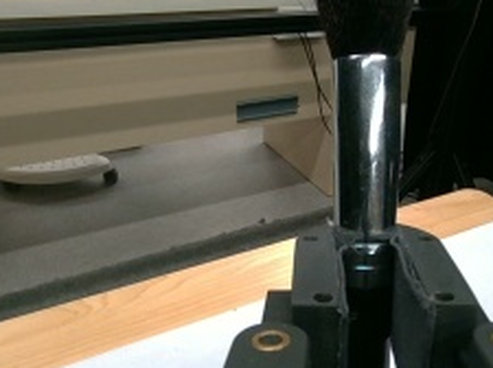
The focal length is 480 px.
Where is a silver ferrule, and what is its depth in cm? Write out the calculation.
Pixel: (369, 123)
Edges: (367, 55), (367, 242)
Apparent size = 242 - 55 = 187 px
Actual size ~ 3.1 cm
Depth = focal length * actual size / apparent size = 480 * 3.1 / 187 = 8.0 cm
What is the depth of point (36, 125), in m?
1.198
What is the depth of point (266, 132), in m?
2.180
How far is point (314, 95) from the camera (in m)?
1.570
